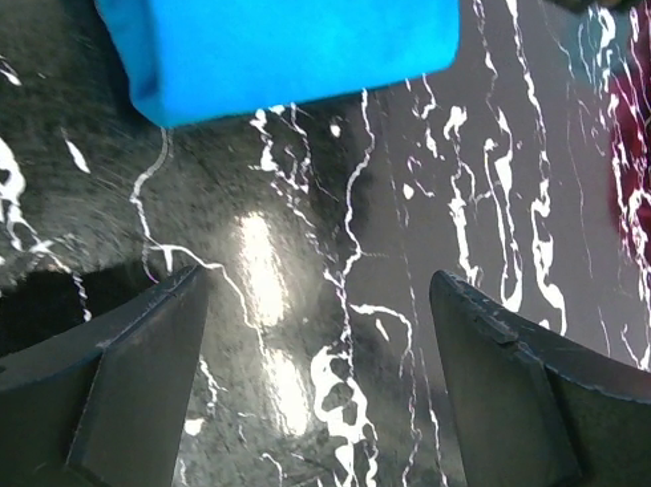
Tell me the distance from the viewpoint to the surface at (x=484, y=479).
around 10.7 cm

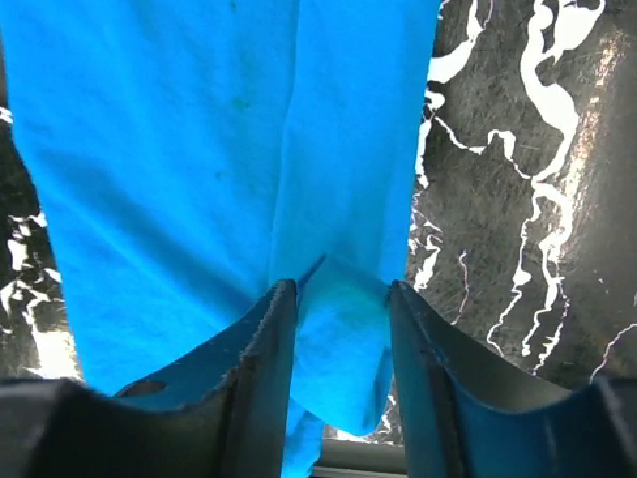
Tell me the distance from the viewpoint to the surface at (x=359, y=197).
around 18.4 cm

